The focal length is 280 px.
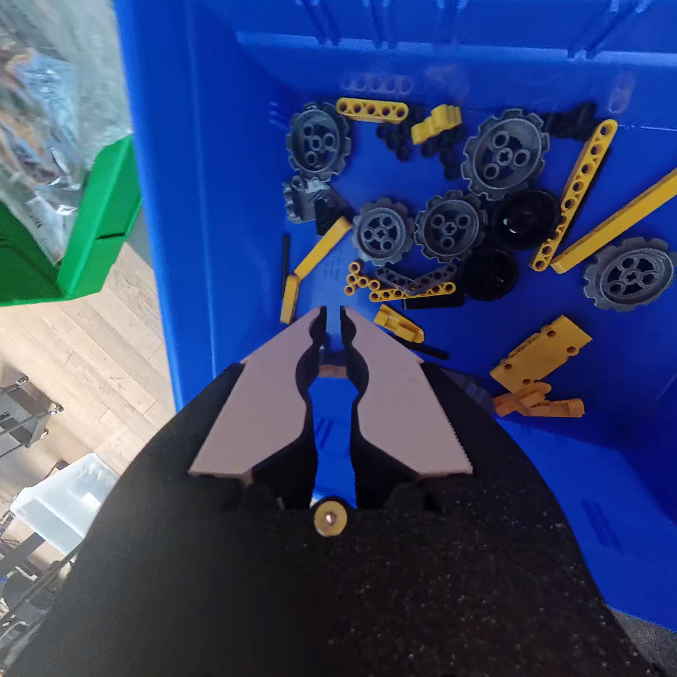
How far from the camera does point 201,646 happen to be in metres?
0.038

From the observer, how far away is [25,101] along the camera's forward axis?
5.58 inches

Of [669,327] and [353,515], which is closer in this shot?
[353,515]

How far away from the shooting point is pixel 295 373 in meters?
0.091

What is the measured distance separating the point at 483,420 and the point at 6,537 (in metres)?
4.261

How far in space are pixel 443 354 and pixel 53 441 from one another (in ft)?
8.367

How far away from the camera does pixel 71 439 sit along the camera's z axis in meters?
1.733

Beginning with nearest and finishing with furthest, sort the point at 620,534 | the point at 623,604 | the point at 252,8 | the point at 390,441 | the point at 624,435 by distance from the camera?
the point at 390,441 < the point at 252,8 < the point at 623,604 < the point at 620,534 < the point at 624,435

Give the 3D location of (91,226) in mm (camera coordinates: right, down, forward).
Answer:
(-161, -73, 185)

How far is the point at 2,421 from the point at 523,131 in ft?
8.453

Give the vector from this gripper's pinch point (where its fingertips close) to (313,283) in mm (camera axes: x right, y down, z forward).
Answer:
(-19, -26, 59)

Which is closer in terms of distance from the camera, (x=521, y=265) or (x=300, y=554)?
(x=300, y=554)

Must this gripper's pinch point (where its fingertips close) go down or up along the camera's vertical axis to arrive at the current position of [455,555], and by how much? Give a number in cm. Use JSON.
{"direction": "down", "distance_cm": 5.1}

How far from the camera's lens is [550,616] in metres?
0.041

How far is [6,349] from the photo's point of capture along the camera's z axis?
1.533 m

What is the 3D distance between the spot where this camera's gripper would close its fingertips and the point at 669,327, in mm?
192

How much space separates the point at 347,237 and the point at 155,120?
0.115 m

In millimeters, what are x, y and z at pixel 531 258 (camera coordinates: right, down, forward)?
(114, -47, 168)

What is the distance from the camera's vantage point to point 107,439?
1632 millimetres

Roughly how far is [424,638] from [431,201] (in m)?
0.179

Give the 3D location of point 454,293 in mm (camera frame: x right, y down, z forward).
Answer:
(75, -29, 183)

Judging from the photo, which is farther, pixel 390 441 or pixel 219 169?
pixel 219 169

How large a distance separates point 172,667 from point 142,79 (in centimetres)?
14.7

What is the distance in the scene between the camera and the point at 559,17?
86 mm

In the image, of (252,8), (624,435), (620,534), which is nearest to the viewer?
(252,8)

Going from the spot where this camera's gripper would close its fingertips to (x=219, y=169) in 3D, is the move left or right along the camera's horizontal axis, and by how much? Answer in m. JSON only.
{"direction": "left", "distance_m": 0.056}

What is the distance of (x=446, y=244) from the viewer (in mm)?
172
